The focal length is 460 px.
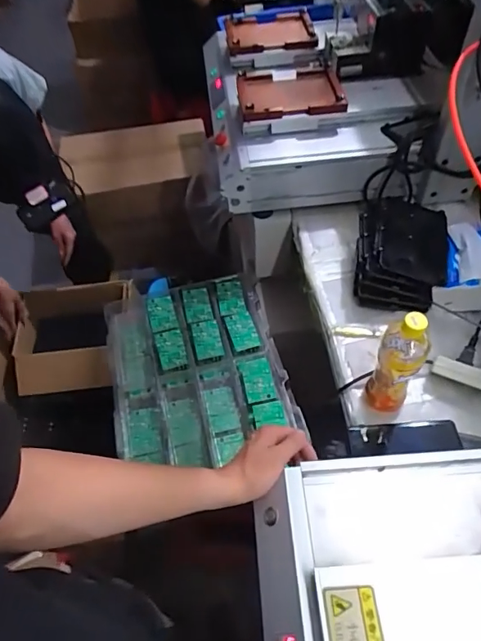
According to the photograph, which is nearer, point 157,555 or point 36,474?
point 36,474

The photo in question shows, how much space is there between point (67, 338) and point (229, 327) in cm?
63.1

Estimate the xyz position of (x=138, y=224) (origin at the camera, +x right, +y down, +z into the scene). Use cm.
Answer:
(-36.5, -34.5, 166.4)

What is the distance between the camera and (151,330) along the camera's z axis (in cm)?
106.5

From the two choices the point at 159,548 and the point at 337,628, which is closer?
the point at 337,628

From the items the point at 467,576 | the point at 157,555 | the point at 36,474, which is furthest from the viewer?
the point at 157,555

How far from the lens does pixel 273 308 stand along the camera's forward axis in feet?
4.260

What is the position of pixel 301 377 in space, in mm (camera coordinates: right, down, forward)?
(144, 134, 1096)

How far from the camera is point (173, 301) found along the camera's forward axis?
43.50 inches

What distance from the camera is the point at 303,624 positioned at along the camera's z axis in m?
0.475

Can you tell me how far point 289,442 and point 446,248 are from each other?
1.707ft

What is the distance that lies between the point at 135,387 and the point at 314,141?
0.643m

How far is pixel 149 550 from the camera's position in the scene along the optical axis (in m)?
1.221

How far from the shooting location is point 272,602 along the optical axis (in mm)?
510

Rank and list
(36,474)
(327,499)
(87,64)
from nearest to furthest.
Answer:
(36,474), (327,499), (87,64)

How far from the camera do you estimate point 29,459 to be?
1.398 ft

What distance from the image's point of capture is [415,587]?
1.534ft

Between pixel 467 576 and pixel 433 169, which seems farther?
pixel 433 169

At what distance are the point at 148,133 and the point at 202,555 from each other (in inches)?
60.26

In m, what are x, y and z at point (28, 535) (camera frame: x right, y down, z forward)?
(-0.186, 0.188, 0.405)

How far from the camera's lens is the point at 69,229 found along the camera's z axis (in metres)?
1.213

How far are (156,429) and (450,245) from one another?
680 mm

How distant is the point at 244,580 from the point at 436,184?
1061mm
